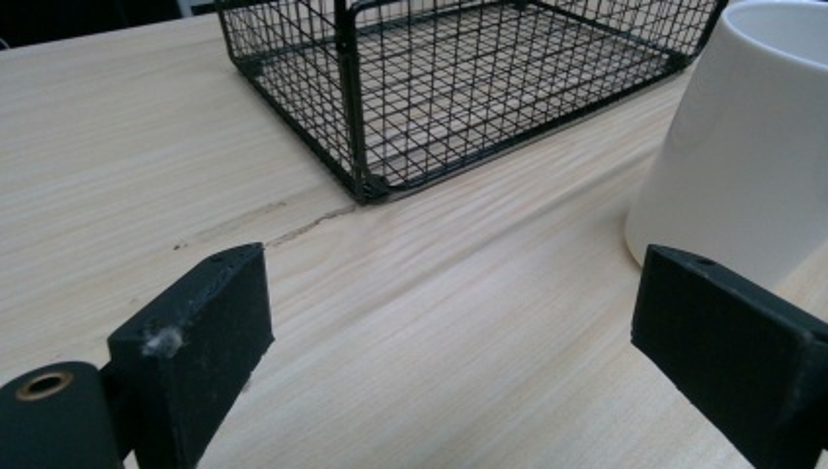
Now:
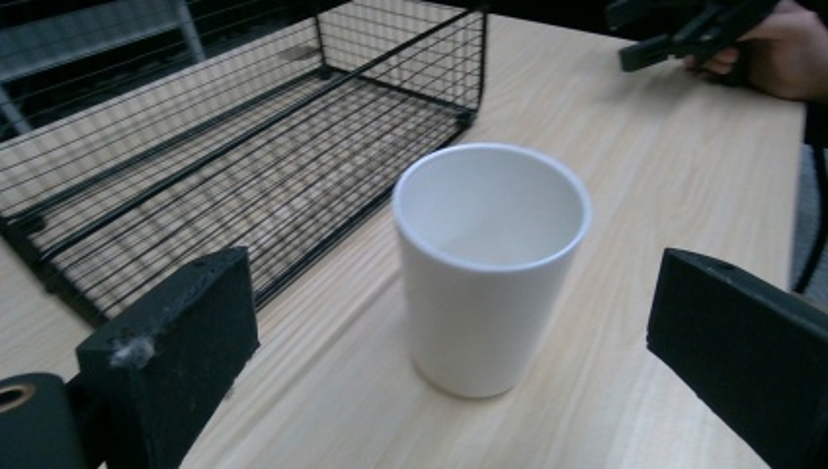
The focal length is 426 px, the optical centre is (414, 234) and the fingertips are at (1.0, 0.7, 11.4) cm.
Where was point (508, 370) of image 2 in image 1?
[767, 266]
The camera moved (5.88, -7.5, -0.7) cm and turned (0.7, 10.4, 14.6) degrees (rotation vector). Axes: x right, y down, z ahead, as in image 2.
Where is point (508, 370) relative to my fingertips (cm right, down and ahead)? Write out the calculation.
In image 1: (767, 266)
Lens distortion: small
Corrected for the turn = (767, 266) rotated by (-0.7, -10.4, -14.6) degrees = (651, 197)
Disparity in y = 197 - 370 = -173 px
Pixels from centre = 197 - 234 = -37 px
Depth = (focal length * move down - pixels from centre * move ahead) / disparity = (426 * (-7.5) - (-37) * (-0.7)) / (-173) = (-3195 - 25.9) / (-173) = -3220.9 / (-173) = 18.6 cm
Right of the camera = (x - centre x) * depth / focal length = (508 - 414) * 18.6 / 426 = 4.1 cm
Down from the camera = (y - centre y) * depth / focal length = (370 - 234) * 18.6 / 426 = 5.9 cm
From the fingertips = (right, down, depth) - fingertips = (4.1, 5.9, 18.6) - (1.0, 0.7, 11.4) = (3.1, 5.2, 7.2) cm
Between the fingers? no
